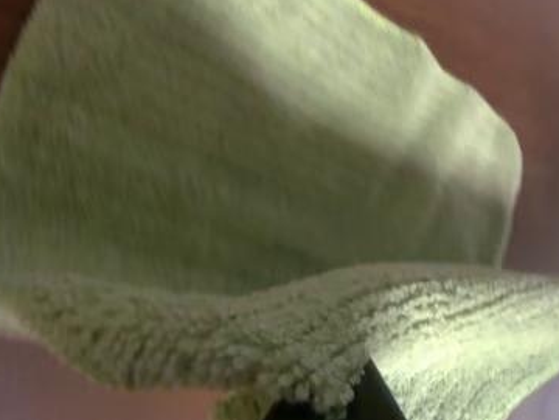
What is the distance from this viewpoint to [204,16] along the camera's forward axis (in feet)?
0.57

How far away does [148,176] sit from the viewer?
0.549 ft

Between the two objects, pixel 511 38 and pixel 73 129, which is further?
pixel 511 38

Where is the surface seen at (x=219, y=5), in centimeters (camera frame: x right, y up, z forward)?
(-2.0, 7.1, 17.6)

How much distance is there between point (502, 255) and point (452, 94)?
0.13 meters

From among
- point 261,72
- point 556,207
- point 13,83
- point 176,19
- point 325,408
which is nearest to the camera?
point 325,408

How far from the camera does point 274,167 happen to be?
0.660 ft

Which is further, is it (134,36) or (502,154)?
(502,154)

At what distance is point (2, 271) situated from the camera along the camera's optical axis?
0.14m

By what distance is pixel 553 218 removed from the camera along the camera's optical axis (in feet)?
1.35

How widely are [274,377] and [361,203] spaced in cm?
16.0

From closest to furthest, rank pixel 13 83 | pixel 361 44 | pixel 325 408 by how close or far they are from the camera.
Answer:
pixel 325 408 < pixel 13 83 < pixel 361 44

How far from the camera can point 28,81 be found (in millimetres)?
143

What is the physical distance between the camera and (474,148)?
29.4 cm

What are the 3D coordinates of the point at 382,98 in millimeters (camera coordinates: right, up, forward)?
(50, 53, 237)

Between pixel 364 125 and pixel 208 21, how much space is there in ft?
0.29

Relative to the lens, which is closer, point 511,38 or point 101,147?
point 101,147

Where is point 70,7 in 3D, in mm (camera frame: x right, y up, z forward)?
(-59, 57, 148)

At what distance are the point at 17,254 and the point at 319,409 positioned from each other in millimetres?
107

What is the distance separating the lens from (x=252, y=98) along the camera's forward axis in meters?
0.19

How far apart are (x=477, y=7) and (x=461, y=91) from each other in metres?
0.06

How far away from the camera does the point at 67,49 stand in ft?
0.49

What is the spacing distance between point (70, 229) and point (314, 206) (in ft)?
0.32
